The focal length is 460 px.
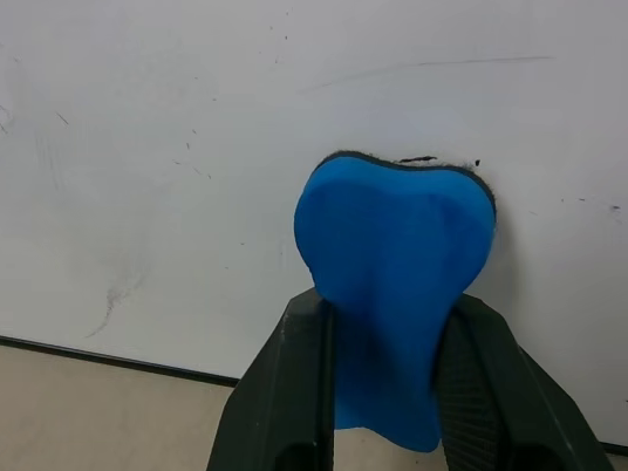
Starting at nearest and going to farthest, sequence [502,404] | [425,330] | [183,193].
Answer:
[502,404], [425,330], [183,193]

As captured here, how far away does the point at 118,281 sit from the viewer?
12.3 centimetres

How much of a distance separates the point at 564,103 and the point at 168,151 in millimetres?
78

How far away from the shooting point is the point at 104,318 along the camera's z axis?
0.435 ft

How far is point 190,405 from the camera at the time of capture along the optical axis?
14.2cm

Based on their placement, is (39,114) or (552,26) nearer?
(552,26)

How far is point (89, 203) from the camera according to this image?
0.111 meters

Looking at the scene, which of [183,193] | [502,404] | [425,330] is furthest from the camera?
[183,193]

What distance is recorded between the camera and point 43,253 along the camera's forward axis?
12.2 centimetres

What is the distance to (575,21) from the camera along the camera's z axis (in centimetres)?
7.3

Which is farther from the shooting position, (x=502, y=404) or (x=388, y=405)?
(x=388, y=405)

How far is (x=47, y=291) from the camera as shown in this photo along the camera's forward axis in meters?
0.130

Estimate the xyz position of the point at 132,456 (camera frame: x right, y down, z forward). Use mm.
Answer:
(-54, 66, 136)

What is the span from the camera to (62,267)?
0.124 meters

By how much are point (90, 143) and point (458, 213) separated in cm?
8.0

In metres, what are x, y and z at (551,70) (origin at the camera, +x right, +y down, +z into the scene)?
(0.040, -0.028, 0.077)

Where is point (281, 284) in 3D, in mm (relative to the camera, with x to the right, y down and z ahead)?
(-8, 12, 114)

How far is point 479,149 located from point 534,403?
46mm

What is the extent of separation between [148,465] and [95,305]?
5.0 cm

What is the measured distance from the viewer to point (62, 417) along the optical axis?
0.141 metres

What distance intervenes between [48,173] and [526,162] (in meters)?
0.104

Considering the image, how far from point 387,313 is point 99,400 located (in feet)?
0.349
